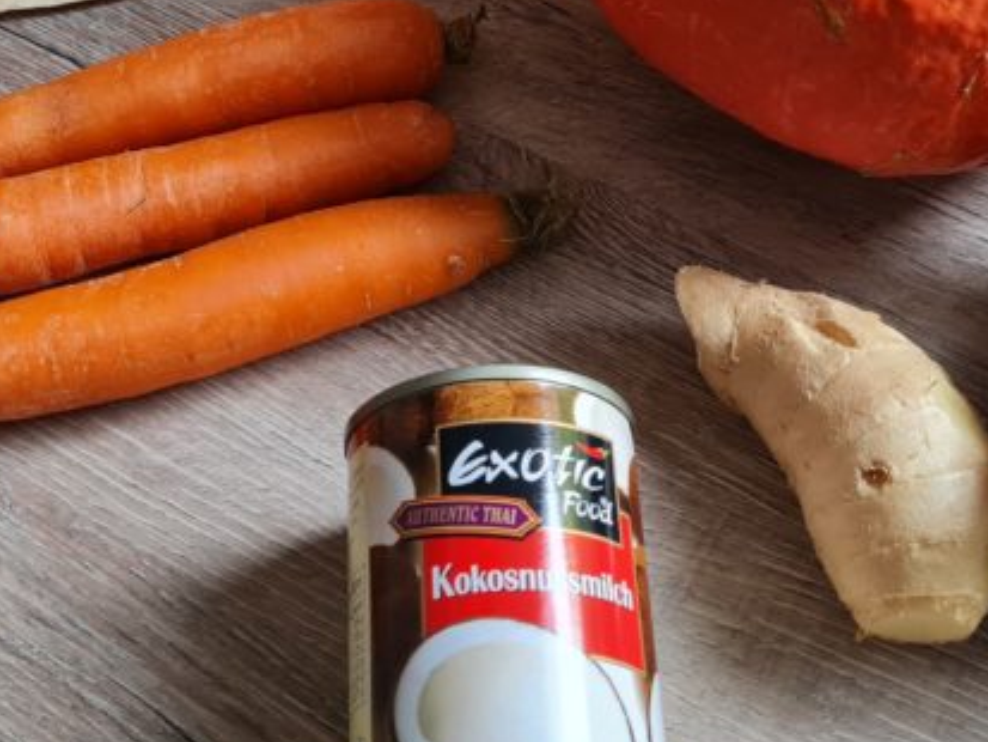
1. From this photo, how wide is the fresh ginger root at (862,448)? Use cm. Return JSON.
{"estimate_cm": 3.6}
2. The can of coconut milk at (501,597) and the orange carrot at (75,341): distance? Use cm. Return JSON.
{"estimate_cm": 11.8}
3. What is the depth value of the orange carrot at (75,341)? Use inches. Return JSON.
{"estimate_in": 18.8}
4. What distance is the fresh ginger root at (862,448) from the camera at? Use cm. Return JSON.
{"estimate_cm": 44.4}
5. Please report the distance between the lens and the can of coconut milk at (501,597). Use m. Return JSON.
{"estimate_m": 0.406}
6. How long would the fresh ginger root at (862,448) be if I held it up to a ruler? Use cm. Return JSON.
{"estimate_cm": 8.5}
